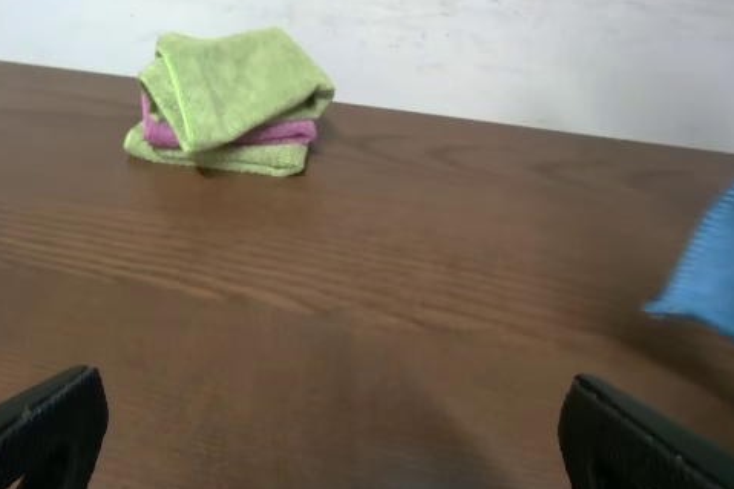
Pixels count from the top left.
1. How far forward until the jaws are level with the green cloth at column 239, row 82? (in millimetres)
Counting only the direction the gripper points, the green cloth at column 239, row 82 is ahead of the jaw tips by 386 mm.
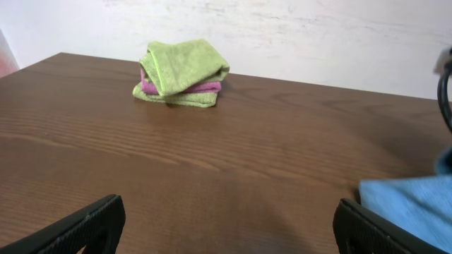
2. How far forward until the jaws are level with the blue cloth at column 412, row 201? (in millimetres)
Counting only the direction the gripper points, the blue cloth at column 412, row 201 is ahead of the jaw tips by 155 mm.
